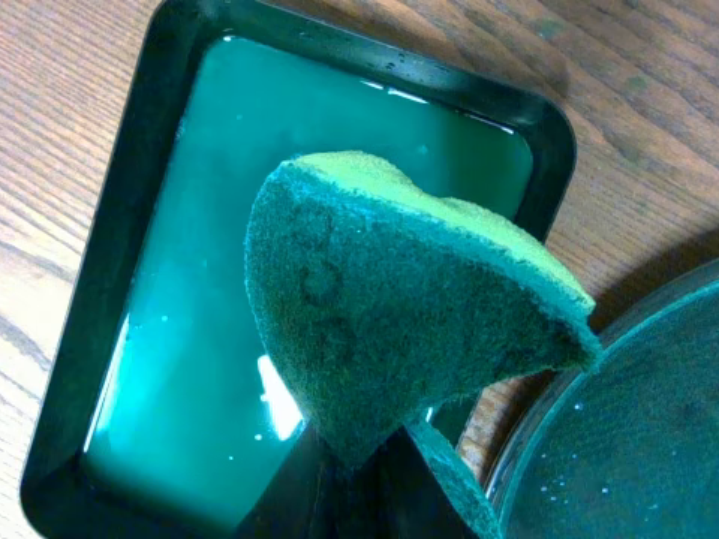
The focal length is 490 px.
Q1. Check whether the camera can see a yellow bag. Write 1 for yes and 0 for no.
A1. 0

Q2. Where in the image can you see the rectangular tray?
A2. column 186, row 298

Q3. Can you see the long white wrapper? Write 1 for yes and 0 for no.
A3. 0

